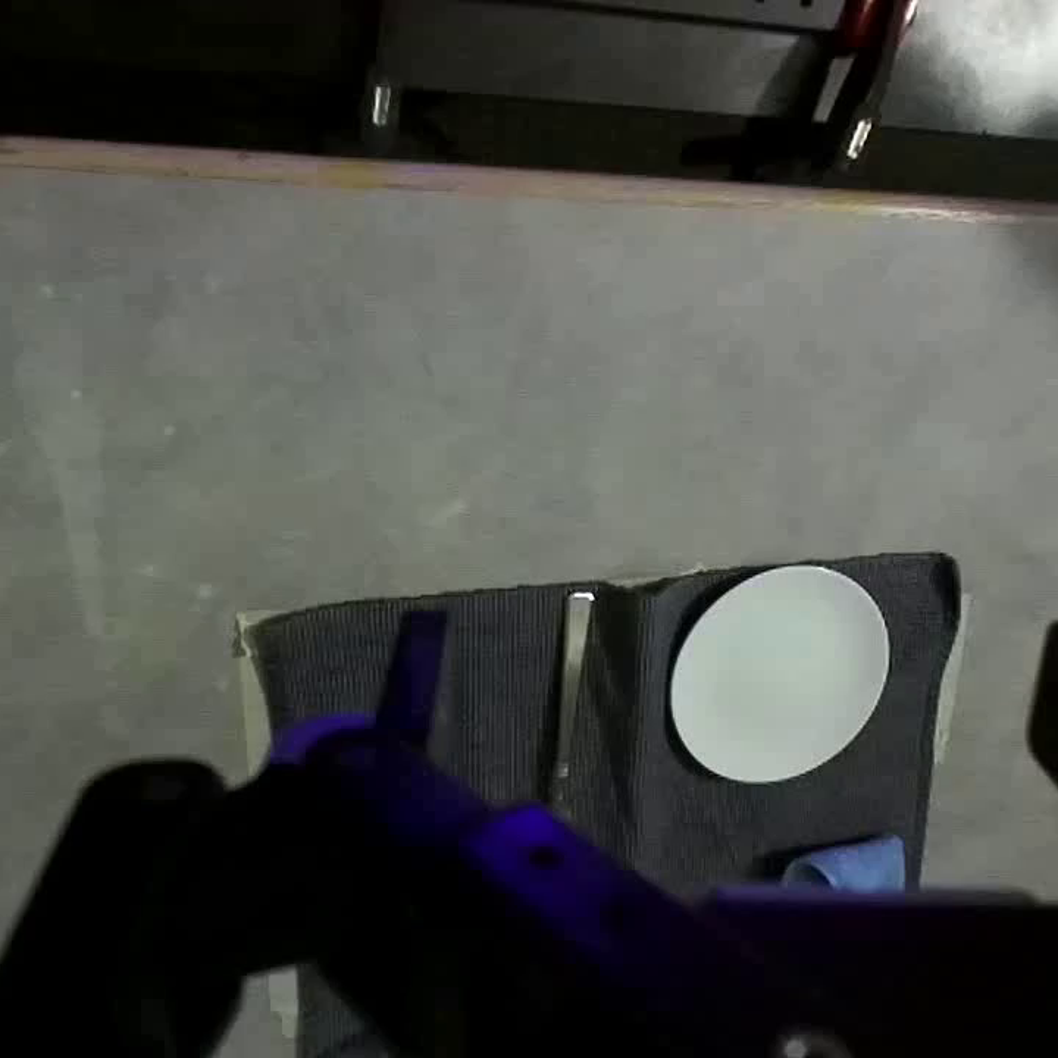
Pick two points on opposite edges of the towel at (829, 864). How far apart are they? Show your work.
Physical span ≈ 7.7 cm
Endpoints: (788, 864), (904, 864)
Span in the image = 904 − 788 = 116 px
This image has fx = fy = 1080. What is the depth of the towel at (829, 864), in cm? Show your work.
Distance = focal length × physical span / span in the image = 1080 × 7.7 / 116 = 71.7 cm
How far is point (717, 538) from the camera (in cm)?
61.5
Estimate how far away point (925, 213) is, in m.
0.588
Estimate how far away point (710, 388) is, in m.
0.585
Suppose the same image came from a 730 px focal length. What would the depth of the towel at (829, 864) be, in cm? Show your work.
Distance = focal length × physical span / span in the image = 730 × 7.7 / 116 = 48.5 cm
